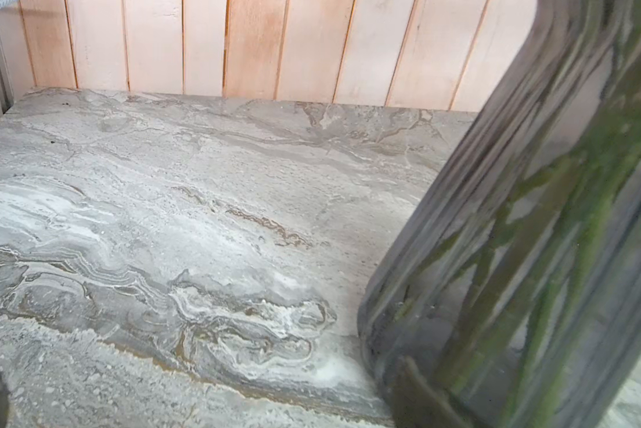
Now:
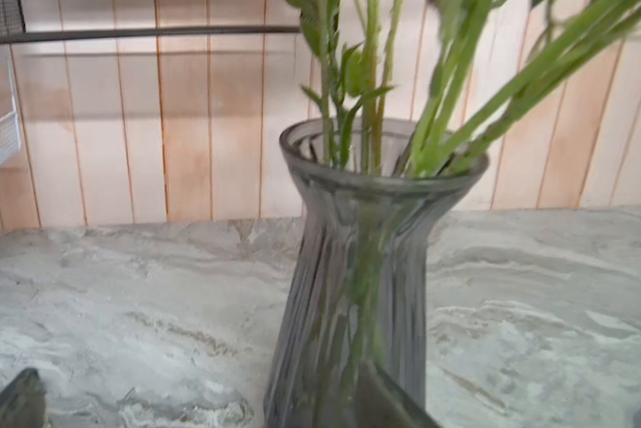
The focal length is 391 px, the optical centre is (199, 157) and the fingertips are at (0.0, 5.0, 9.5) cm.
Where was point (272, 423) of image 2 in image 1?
[380, 329]
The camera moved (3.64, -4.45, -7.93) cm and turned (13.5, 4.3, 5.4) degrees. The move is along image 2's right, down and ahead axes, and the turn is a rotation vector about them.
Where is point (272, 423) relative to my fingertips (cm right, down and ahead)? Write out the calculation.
Same point in image 1: (380, 329)
Lens distortion: small
Corrected for the turn = (380, 329) rotated by (-13.5, -4.3, -5.4) degrees = (389, 425)
Shift in x = 389 - 272 = 117 px
Pixels from centre = 389 - 199 = 190 px
Depth = (focal length × move right - pixels from centre × move ahead) / shift = (391 × 3.64 - 190 × (-7.93)) / 117 = (1423.24 - (-1506.7)) / 117 = 2929.94 / 117 = 25.0 cm
Right of the camera ≈ 4.7 cm
Down from the camera ≈ 15.9 cm
From the fingertips = (right, down, depth) - fingertips = (4.7, 15.9, 25.0) - (0.0, 5.0, 9.5) = (4.7, 10.9, 15.5) cm
Between the fingers? no
